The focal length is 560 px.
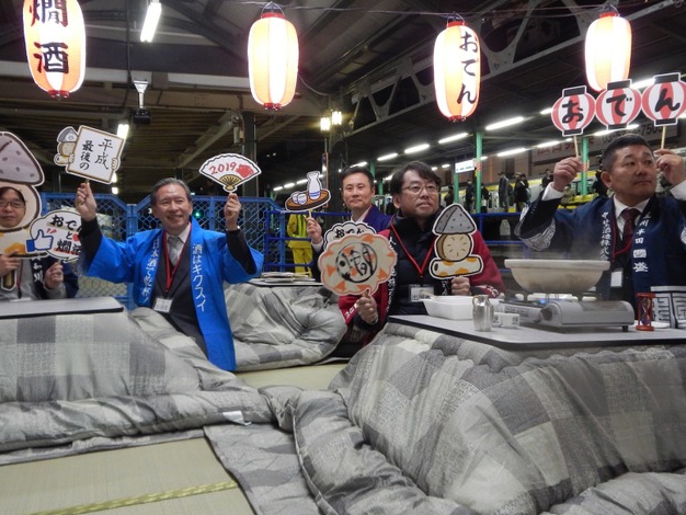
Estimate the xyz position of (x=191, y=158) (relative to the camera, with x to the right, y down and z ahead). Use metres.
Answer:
(-4.58, -2.98, 16.79)

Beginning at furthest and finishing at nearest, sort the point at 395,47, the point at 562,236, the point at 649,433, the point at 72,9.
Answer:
the point at 395,47, the point at 72,9, the point at 562,236, the point at 649,433

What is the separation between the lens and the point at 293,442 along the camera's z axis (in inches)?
84.1

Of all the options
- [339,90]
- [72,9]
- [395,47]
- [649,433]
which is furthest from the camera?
[339,90]

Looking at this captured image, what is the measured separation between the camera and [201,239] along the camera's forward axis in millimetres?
3258

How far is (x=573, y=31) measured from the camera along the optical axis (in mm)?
7420

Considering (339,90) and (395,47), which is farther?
(339,90)

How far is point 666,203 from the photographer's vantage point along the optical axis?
239cm

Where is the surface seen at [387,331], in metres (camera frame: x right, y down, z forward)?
(0.17, 0.29, 2.16)

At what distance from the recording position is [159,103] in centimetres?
1012

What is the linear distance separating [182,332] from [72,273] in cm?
84

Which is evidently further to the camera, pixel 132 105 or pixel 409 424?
pixel 132 105

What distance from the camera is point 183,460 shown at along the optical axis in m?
2.00

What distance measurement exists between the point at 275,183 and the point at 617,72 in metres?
15.2

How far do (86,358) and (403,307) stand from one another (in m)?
1.47

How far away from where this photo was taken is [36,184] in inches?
109

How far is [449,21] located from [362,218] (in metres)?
3.70

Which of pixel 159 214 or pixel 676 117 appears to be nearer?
pixel 676 117

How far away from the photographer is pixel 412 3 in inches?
289

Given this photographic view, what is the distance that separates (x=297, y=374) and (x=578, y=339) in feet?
8.35

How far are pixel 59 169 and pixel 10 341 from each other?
17.3 m

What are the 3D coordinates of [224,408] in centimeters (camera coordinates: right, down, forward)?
(-51, 64, 234)

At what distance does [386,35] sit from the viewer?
8552 mm
